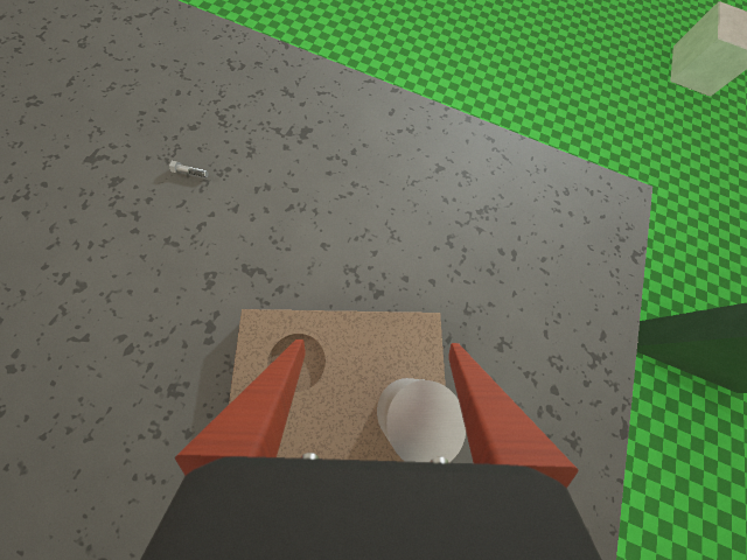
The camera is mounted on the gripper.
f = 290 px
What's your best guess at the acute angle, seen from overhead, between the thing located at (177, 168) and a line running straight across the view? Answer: approximately 12 deg
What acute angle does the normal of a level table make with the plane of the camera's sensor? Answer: approximately 72 deg
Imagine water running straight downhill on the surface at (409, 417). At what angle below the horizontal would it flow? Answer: approximately 0 deg
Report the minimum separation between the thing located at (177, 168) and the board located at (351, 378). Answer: approximately 12.9 centimetres
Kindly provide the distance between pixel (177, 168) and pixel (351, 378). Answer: approximately 23.1 centimetres
